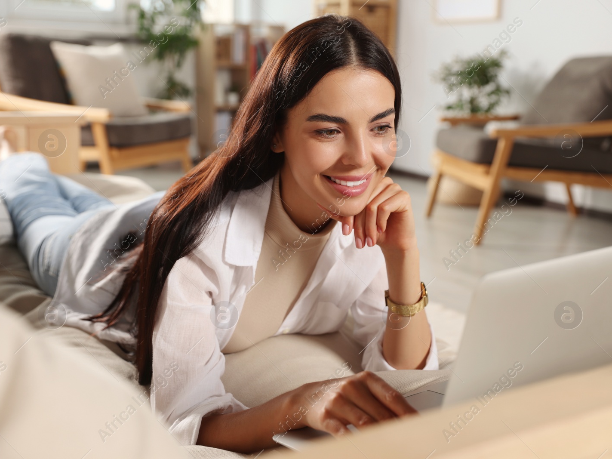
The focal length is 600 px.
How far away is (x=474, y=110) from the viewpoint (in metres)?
3.97

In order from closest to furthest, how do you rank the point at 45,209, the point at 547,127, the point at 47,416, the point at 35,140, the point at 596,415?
the point at 47,416 → the point at 596,415 → the point at 45,209 → the point at 35,140 → the point at 547,127

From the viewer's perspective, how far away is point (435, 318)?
1.80 m

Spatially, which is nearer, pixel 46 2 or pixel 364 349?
pixel 364 349

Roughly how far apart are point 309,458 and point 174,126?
3.61m

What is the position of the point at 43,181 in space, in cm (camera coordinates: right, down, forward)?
(-76, -14, 175)

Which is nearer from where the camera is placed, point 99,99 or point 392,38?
point 99,99

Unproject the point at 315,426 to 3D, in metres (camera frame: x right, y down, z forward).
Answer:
(0.01, 0.23, 0.69)

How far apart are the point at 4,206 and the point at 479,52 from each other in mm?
3495

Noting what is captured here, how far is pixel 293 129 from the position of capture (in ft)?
3.17

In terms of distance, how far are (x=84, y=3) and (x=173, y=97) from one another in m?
1.01

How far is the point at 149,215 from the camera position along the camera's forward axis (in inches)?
49.9

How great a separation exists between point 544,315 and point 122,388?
13.8 inches

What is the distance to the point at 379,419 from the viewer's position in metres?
0.63

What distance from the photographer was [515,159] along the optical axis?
3.11 meters

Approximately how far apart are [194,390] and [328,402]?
11.4 inches

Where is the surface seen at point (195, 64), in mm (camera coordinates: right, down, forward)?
(-982, -1467, 5336)

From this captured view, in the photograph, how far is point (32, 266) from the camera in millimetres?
1496

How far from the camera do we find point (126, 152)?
3.53 metres

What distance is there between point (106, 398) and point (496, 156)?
9.88ft

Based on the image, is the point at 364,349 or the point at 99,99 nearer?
the point at 364,349

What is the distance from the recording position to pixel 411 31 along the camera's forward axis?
481 cm

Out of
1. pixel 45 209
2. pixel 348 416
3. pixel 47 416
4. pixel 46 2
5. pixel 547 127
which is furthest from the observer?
pixel 46 2
